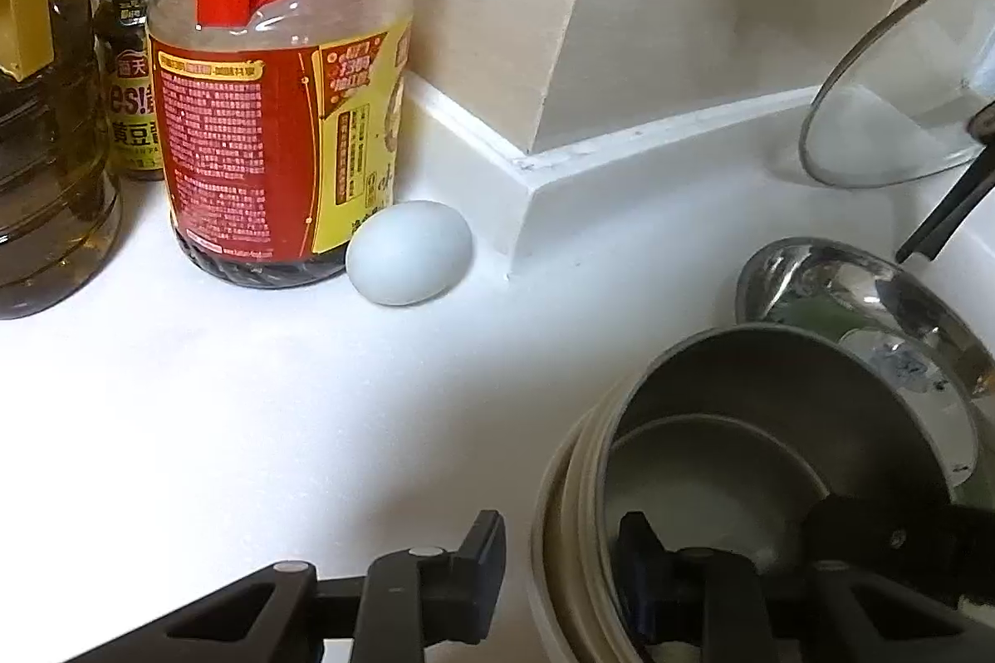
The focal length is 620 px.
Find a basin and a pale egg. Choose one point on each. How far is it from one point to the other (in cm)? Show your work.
Basin: at (988, 380), depth ~ 31.9 cm
Pale egg: at (411, 252), depth ~ 24.9 cm
Offset in the image plane ~ 33.3 cm
Depth offset = 31.9 - 24.9 = 7.0 cm
Total distance = sqrt(offset in the image plane**2 + depth offset**2) = sqrt(33.3**2 + 7.0**2) = 34.0 cm
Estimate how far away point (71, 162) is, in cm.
19.5
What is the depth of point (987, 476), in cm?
28.6
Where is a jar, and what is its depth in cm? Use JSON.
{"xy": [129, 73], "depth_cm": 22.3}
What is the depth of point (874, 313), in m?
0.328
